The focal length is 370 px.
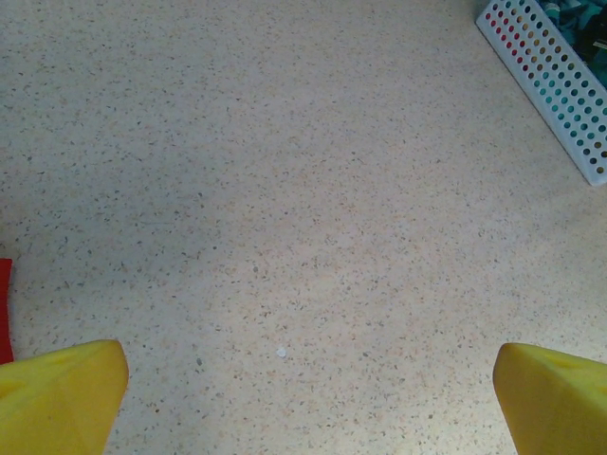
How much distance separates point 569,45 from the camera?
47.1 cm

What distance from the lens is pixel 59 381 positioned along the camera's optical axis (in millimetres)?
71

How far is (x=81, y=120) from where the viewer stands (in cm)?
32.5

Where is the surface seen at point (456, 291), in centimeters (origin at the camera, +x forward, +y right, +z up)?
(36.5, 15.2, -6.4)

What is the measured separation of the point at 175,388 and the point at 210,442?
4.4cm

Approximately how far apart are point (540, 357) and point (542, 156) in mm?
507

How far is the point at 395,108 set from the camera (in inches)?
17.58

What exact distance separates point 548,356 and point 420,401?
0.863 feet

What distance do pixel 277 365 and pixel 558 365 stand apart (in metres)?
0.24

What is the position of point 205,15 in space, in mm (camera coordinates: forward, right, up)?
(420, -113, 243)

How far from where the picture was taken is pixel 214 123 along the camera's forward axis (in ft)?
1.20

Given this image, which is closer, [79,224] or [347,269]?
[79,224]

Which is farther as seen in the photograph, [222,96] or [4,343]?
[222,96]

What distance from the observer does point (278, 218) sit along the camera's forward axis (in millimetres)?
342

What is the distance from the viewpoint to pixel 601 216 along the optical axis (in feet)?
1.56

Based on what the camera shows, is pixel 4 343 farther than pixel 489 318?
No

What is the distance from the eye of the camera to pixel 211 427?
26.0cm
